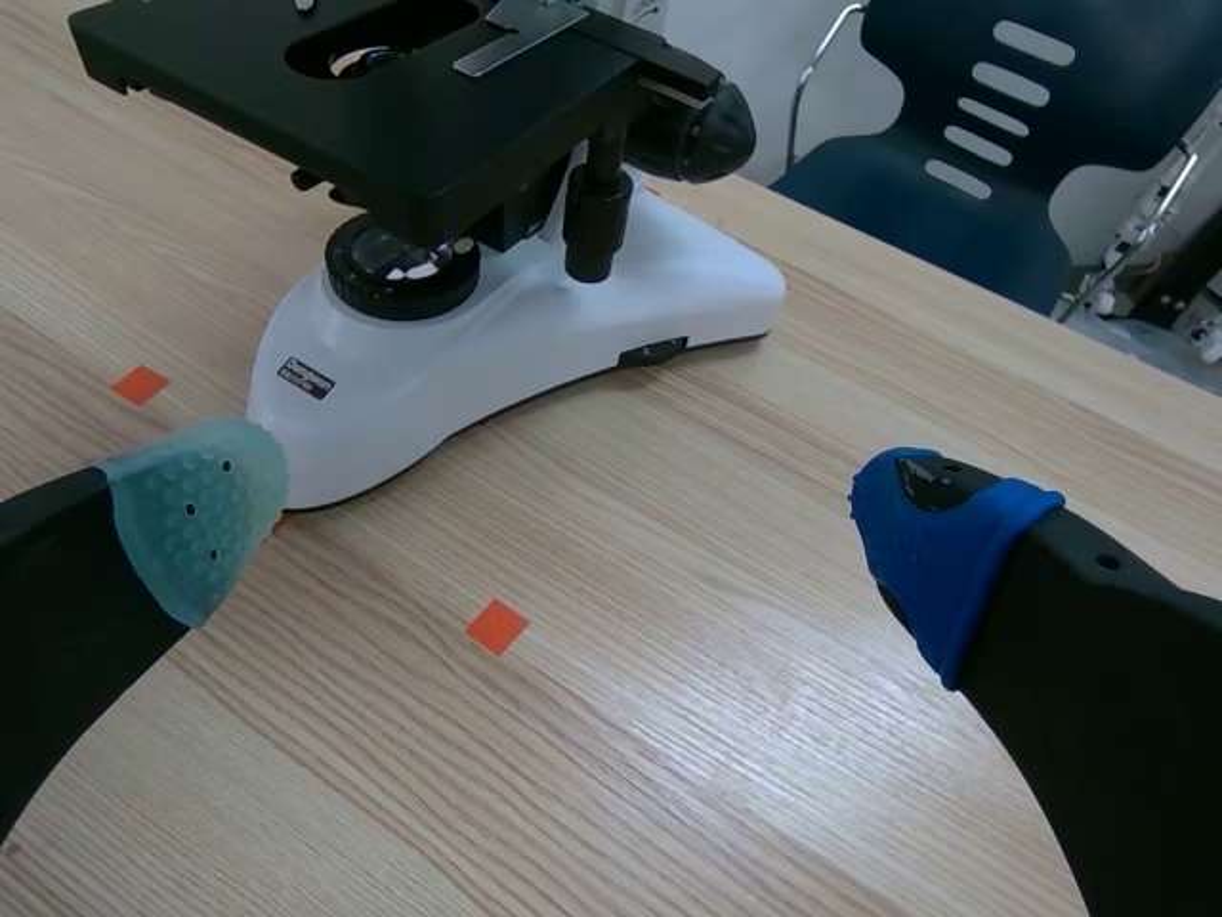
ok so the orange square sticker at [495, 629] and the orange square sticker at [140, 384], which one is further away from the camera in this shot orange square sticker at [140, 384]
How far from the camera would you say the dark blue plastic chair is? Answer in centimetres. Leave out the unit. 103.4
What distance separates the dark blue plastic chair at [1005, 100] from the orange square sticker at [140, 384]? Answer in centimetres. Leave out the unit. 112.4
